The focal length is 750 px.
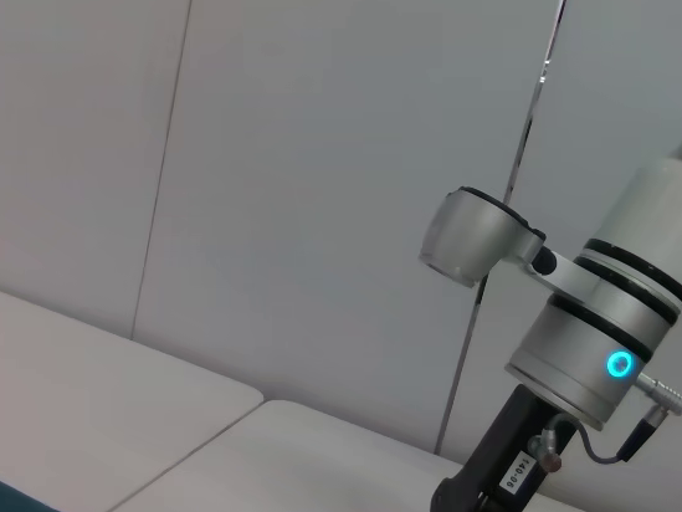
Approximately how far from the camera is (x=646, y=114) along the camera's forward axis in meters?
0.71

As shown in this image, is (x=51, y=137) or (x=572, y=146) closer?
(x=572, y=146)

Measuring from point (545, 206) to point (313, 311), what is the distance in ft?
0.88

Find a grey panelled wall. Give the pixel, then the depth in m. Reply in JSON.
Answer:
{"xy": [300, 136], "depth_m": 0.814}

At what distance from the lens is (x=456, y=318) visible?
79.0cm

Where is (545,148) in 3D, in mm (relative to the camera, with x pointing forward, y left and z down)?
(741, -198, -104)

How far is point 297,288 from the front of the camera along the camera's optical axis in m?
0.84

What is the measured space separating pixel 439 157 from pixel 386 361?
0.737ft

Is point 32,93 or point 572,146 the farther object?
point 32,93

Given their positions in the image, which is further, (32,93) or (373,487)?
(32,93)

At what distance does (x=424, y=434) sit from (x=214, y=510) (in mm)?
289

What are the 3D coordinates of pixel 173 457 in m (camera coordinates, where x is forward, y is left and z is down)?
(0.661, 0.147, 0.177)

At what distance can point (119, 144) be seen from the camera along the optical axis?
882mm

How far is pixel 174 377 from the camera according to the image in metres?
0.83

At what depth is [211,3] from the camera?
2.703 feet

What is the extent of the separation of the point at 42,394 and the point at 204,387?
0.17 m

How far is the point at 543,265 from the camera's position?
45.3 cm

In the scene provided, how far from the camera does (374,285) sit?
0.81 m
